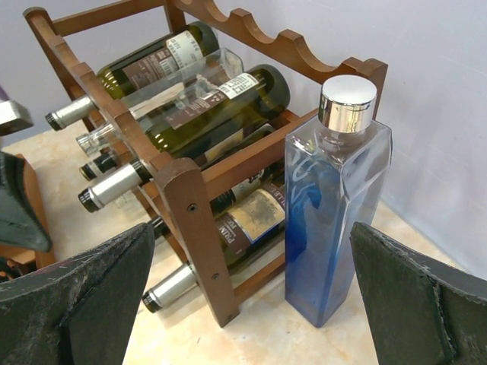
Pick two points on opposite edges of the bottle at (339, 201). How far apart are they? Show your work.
Real size ≈ 7.1 cm
Endpoints: (287, 201), (377, 201)
Size in pixels = 377 - 287 = 90 px
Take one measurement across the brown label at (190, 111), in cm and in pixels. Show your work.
Real size ≈ 7.7 cm
Endpoints: (169, 124), (222, 92)
Size in pixels = √((222 - 169)² + (124 - 92)²) = 62 px
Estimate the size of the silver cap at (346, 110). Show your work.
Real size ≈ 3.8 cm
Endpoints: (344, 132), (351, 75)
Size in pixels = √((351 - 344)² + (132 - 75)²) = 57 px
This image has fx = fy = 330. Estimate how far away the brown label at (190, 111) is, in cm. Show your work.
Distance = focal length × real size / size in pixels = 330 × 7.7 / 62 = 41.0 cm
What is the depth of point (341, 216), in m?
0.236
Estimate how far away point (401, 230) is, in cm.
49.5
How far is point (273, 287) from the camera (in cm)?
44.5
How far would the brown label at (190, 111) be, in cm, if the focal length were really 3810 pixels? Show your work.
Distance = focal length × real size / size in pixels = 3810 × 7.7 / 62 = 473.2 cm
